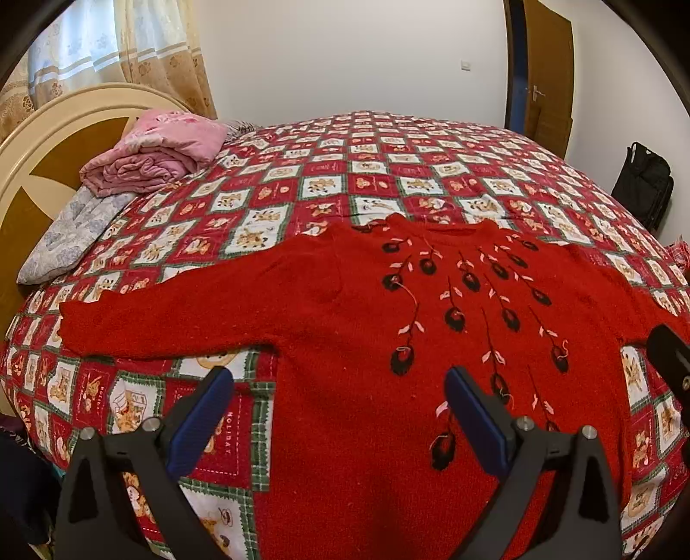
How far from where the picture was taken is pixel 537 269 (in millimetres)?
266

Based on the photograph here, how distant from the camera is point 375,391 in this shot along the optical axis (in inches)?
7.33

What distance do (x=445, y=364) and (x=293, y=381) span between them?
122 mm

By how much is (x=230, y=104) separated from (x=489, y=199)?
6.188 ft

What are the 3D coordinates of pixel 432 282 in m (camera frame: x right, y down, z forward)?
(0.101, -0.012, 0.269)

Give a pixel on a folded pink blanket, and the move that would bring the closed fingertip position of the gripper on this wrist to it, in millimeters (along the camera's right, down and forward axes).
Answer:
(155, 151), offset (-577, -489, 472)

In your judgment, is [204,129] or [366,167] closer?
[366,167]

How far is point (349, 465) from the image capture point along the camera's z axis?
0.153 m

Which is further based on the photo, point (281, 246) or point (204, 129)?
point (204, 129)

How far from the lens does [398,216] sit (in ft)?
1.200

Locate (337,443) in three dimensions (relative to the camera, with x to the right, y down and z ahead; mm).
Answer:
(0, 105, 163)

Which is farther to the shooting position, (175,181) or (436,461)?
(175,181)

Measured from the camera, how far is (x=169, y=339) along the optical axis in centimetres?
23.9

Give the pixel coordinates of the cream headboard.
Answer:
(52, 142)

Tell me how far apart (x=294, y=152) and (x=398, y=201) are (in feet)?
1.422

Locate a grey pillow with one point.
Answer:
(73, 233)

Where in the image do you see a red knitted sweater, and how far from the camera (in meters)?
(354, 310), 0.242 meters

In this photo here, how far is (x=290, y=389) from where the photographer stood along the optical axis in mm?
189

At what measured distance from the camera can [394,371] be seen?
0.643 feet

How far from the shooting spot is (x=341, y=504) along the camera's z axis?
13.6cm

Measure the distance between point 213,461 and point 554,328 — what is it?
0.342 metres
